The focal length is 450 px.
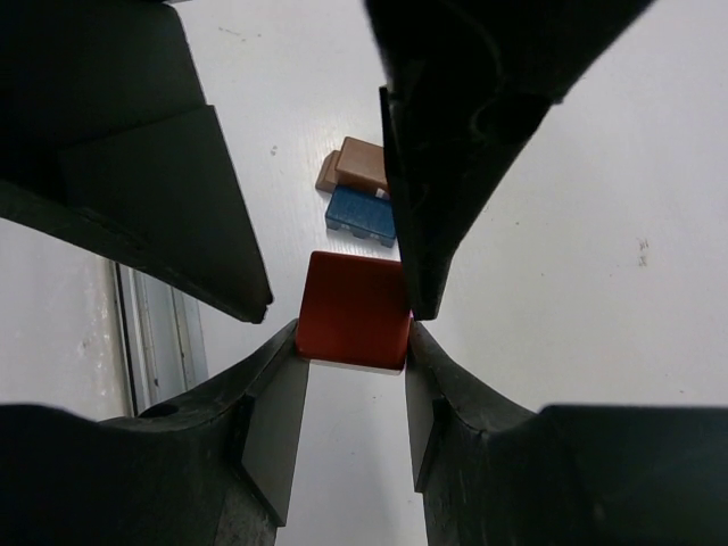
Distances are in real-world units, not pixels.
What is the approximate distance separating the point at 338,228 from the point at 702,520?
13.92 inches

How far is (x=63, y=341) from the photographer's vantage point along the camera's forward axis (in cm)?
34.9

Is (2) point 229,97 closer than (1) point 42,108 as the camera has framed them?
No

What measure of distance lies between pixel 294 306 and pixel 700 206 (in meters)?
0.375

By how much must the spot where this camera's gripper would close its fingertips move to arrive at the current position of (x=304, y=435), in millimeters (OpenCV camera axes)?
(-49, 110, 200)

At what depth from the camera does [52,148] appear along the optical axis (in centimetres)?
6.4

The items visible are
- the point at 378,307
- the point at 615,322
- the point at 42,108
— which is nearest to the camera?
the point at 42,108

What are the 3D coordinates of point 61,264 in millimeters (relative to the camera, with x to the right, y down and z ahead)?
(-254, -4, 359)

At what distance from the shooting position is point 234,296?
11.2 cm

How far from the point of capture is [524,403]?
0.361 m

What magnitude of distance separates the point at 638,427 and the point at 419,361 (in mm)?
72

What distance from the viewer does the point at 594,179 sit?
1.318 feet

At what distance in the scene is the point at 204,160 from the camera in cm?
10.2

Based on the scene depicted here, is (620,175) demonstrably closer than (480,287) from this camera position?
No

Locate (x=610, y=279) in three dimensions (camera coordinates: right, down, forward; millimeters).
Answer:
(205, 8, 385)

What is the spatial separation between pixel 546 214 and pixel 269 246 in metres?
0.243

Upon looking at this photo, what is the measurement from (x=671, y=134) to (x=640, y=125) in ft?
0.099

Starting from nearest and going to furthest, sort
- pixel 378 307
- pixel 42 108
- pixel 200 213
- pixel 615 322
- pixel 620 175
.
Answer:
pixel 42 108 → pixel 200 213 → pixel 378 307 → pixel 615 322 → pixel 620 175

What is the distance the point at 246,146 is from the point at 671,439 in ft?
1.321

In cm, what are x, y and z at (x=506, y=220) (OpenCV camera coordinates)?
(11.6, -4.4, 39.0)

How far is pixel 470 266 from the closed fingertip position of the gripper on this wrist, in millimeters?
249

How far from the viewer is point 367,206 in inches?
14.06

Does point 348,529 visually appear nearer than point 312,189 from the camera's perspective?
Yes

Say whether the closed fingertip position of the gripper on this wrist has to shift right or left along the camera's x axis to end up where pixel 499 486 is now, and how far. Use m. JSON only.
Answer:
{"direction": "right", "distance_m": 0.019}

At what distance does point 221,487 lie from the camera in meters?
0.065

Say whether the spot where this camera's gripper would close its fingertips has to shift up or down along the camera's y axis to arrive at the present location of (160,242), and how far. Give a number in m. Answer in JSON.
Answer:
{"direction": "up", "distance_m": 0.024}

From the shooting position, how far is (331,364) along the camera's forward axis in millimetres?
126
